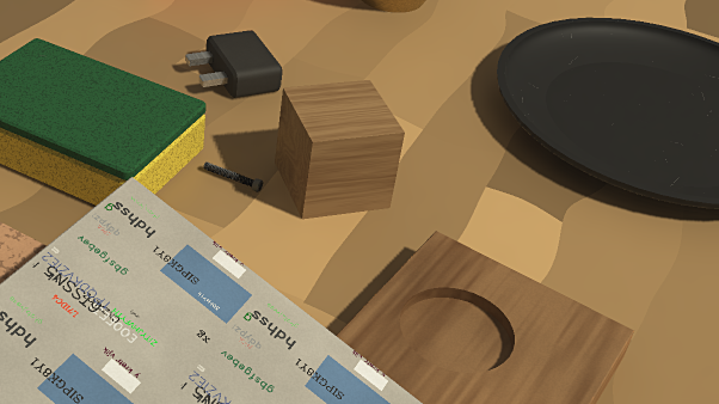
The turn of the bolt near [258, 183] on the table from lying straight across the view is 22 deg.
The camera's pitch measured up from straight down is 52 deg.
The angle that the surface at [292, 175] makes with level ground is 90 deg.
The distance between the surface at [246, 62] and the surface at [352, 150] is 11.4 cm.
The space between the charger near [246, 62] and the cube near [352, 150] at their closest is 5.6 cm.
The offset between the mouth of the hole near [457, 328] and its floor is 0.6 cm.
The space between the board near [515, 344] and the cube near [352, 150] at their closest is 3.7 cm.
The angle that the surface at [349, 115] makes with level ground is 0 deg.
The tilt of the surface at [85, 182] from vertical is 0 deg.
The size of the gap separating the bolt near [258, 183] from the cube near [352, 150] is 1.2 cm.
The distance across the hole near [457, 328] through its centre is 4.6 cm.
